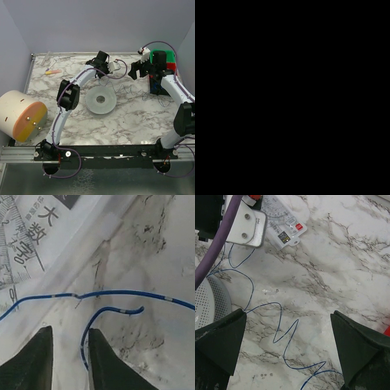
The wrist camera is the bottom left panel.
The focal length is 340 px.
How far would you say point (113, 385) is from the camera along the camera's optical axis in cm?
8.5

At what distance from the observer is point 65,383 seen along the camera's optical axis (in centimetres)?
18.8

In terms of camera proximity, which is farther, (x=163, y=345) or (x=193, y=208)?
(x=163, y=345)

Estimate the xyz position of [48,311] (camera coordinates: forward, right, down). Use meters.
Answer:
(0.179, -0.026, 0.010)

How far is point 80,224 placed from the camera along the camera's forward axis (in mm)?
157

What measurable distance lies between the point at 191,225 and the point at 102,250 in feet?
0.14

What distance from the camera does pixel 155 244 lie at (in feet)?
0.50

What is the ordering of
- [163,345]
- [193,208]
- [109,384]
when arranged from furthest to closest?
[163,345], [193,208], [109,384]

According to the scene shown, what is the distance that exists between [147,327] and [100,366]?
69 mm

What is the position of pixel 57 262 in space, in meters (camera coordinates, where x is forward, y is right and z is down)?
(0.168, -0.020, -0.015)

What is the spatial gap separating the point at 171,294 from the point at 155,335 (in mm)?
22

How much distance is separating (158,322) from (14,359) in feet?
0.26

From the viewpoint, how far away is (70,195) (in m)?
0.15

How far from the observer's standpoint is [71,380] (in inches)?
7.35

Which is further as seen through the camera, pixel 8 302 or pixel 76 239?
pixel 8 302

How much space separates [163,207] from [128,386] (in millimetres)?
89

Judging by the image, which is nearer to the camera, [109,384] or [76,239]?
[109,384]

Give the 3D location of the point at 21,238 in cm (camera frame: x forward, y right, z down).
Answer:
(16.9, -3.8, -2.7)

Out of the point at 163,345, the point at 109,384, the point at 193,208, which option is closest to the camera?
the point at 109,384

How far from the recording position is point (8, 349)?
194 millimetres

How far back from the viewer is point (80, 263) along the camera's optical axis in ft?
0.54

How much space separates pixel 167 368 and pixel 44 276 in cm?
7.6

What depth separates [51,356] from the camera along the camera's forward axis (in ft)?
0.51
